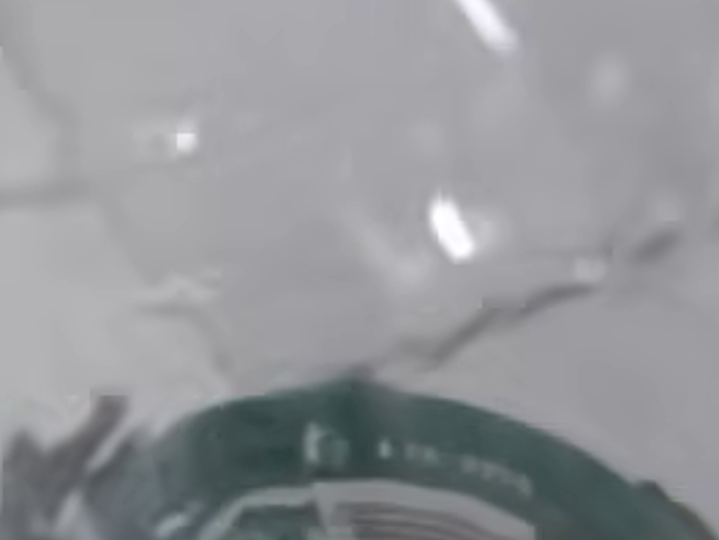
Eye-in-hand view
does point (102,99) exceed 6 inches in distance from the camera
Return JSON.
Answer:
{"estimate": true}
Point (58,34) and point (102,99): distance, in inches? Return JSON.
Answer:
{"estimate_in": 0.8}
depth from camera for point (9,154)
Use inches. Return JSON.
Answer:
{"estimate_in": 13.6}
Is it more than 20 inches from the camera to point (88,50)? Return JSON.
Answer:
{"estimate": false}
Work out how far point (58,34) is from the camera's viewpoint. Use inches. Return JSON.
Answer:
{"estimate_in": 13.5}
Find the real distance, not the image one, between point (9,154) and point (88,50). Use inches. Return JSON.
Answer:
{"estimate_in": 1.3}
